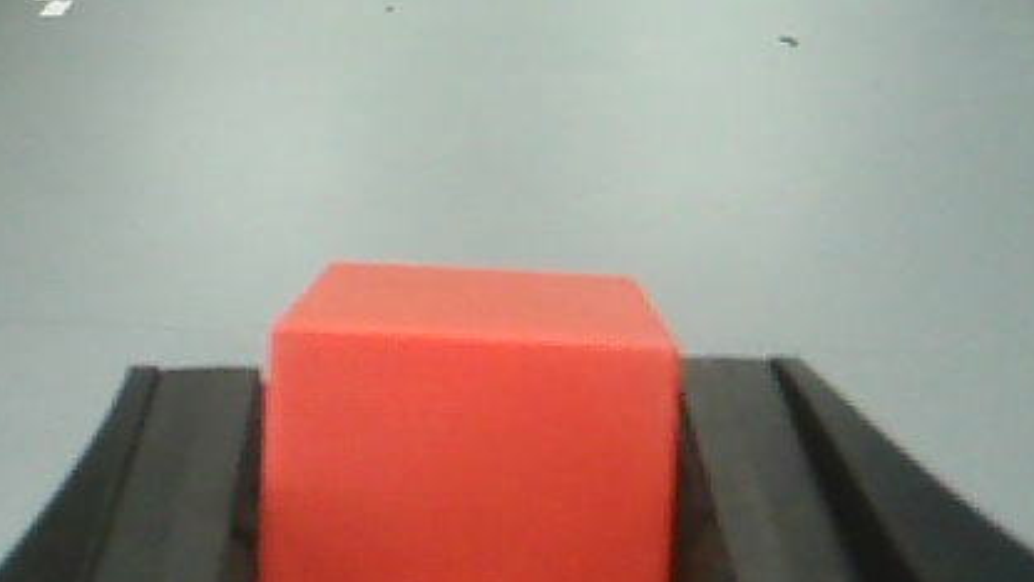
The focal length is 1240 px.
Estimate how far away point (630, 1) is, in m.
2.152
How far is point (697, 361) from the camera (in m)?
0.112
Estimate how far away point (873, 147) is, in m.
1.711
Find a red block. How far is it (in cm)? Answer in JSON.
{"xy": [471, 426], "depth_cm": 10.2}
